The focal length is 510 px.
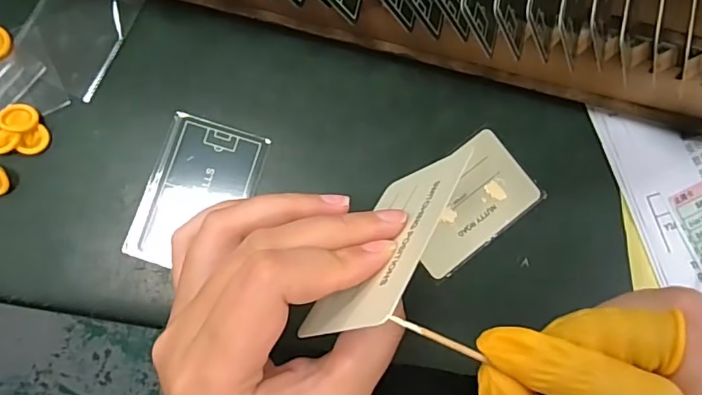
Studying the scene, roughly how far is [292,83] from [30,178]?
0.541 feet

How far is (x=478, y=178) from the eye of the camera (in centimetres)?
31.4

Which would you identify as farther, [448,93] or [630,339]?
[448,93]

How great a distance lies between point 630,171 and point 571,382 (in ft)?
0.71

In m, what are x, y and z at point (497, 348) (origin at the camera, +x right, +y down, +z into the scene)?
(0.044, 0.045, 0.158)

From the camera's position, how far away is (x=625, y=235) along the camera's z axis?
0.32m

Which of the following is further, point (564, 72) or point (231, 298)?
point (564, 72)

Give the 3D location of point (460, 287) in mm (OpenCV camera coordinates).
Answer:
(65, 53, 310)

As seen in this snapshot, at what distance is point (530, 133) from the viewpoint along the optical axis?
32.0 centimetres

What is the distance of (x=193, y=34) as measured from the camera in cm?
31.4

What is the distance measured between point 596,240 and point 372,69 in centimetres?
17.4

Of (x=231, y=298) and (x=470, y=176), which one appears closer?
(x=231, y=298)

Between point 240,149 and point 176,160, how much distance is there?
3.8 cm

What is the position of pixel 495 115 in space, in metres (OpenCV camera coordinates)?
(0.090, -0.052, 0.318)

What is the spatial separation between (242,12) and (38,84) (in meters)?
0.13

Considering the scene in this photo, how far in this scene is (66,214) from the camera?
1.002 feet

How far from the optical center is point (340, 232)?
0.591ft

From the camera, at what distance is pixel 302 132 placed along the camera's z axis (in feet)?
1.03

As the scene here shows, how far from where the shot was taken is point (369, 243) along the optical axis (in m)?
0.18

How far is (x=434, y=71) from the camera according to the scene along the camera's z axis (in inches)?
12.47

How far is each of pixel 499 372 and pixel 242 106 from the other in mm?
220
